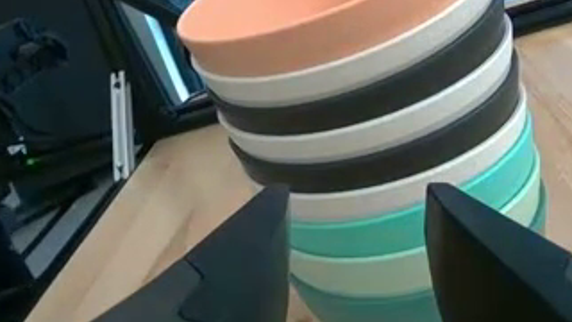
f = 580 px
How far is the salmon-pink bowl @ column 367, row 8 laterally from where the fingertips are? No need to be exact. Should be 0.01 m right.
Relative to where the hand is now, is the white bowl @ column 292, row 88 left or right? The white bowl @ column 292, row 88? left.
